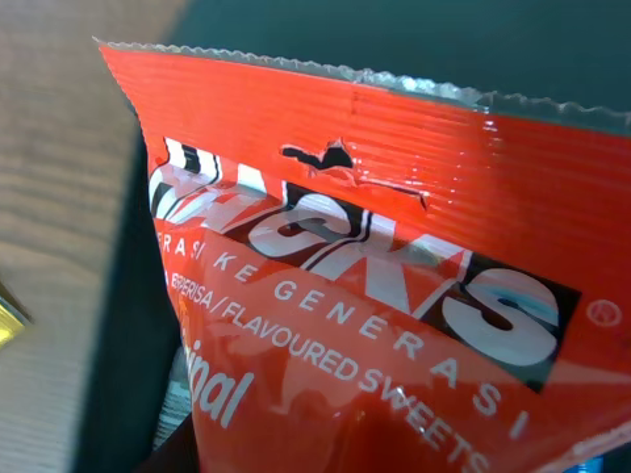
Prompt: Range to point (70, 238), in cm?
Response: ~23.1 cm.

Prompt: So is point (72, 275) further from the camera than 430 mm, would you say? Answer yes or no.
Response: No.

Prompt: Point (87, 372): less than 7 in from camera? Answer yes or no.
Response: No.

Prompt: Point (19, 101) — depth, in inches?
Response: ~9.5 in.

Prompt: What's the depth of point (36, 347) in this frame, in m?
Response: ~0.229 m.

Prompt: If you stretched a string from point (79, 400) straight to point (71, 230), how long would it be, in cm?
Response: ~9.1 cm.

